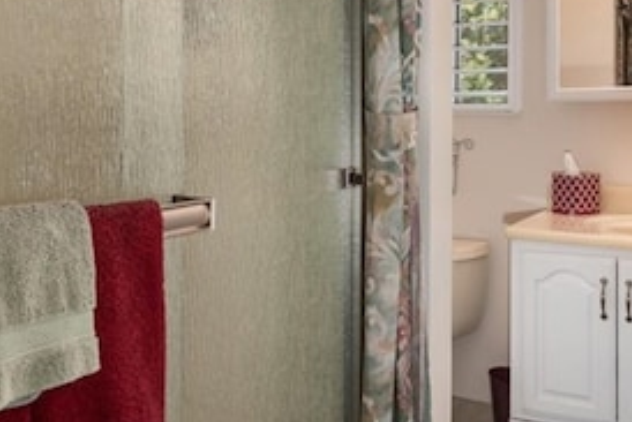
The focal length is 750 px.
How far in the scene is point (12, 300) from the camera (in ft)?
2.49

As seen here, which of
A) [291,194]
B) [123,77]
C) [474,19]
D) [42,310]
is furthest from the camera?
[474,19]

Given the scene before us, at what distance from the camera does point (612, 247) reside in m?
2.16

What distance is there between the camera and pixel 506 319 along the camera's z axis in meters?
2.90

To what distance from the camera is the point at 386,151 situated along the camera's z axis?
1.42 m

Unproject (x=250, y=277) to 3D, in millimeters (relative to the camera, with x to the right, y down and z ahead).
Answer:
(-108, 108, 1287)

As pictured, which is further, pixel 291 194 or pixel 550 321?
pixel 550 321

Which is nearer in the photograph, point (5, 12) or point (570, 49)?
point (5, 12)

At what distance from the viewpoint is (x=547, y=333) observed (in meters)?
2.29

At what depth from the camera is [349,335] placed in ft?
5.12

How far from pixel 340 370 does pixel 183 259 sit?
535 mm

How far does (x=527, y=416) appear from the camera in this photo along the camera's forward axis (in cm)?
236

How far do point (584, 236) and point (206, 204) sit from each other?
4.99 feet

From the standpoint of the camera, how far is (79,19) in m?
0.93

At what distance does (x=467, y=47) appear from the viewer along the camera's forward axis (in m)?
2.82

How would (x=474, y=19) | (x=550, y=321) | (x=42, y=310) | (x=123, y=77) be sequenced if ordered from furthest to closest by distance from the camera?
(x=474, y=19)
(x=550, y=321)
(x=123, y=77)
(x=42, y=310)

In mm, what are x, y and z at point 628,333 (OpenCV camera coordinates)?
(909, 350, 2169)

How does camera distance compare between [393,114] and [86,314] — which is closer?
[86,314]

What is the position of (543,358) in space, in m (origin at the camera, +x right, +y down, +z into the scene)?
(0.70, 0.44, 2.30)

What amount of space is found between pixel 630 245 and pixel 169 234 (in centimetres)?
158

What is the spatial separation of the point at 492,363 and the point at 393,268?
168 centimetres

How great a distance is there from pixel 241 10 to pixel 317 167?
35 cm

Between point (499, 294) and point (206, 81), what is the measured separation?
2058 millimetres
